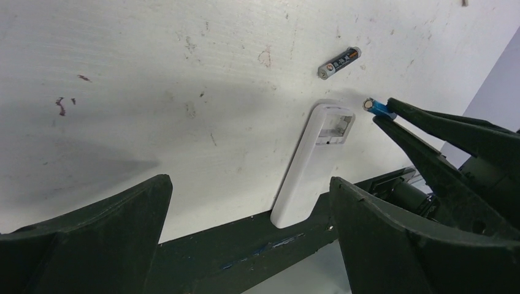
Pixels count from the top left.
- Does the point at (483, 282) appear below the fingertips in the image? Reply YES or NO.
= YES
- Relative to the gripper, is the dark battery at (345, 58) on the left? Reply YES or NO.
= NO
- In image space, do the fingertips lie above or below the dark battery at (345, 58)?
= below
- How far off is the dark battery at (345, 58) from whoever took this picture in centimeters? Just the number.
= 21.2
